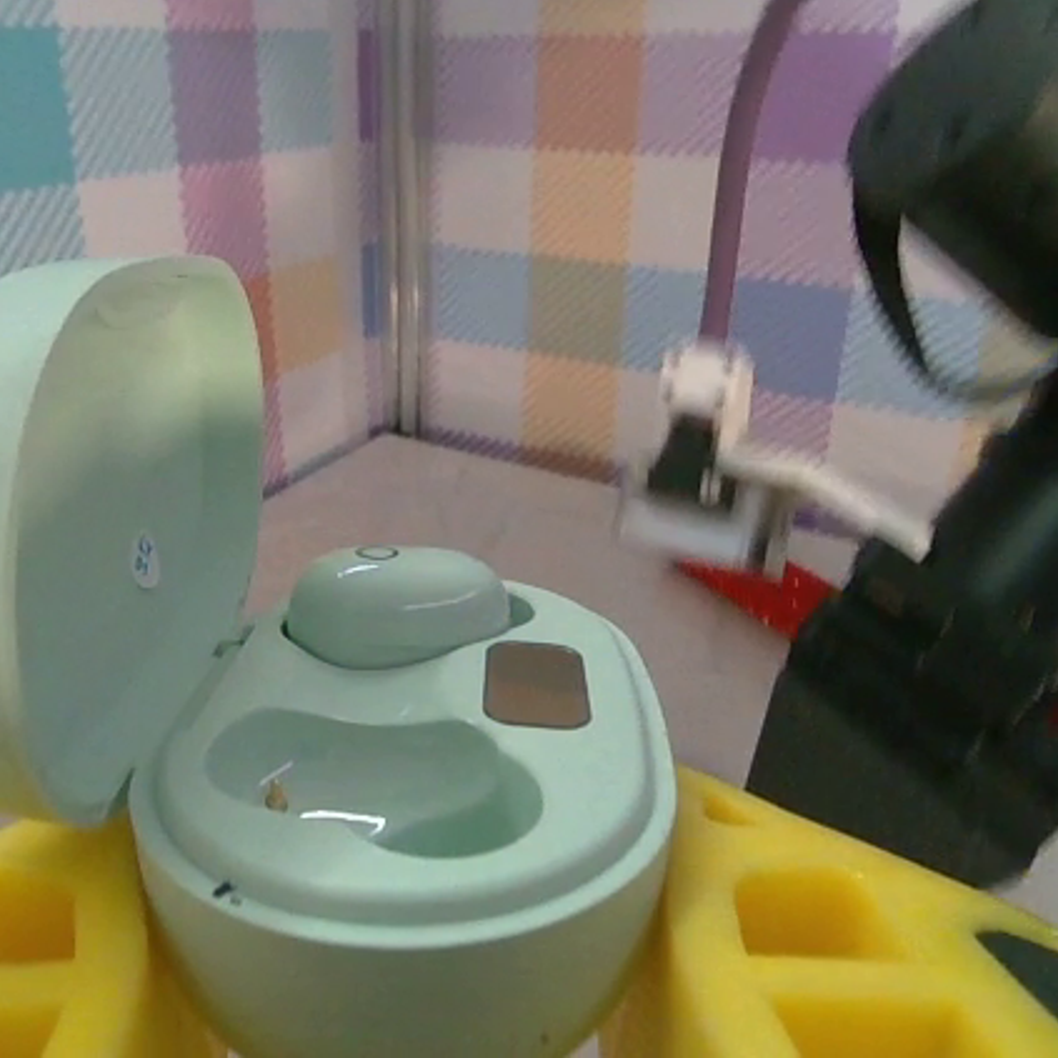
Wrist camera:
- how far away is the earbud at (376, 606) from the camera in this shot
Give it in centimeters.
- approx. 8.5 cm
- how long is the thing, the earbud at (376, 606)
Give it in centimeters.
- approx. 2.0 cm
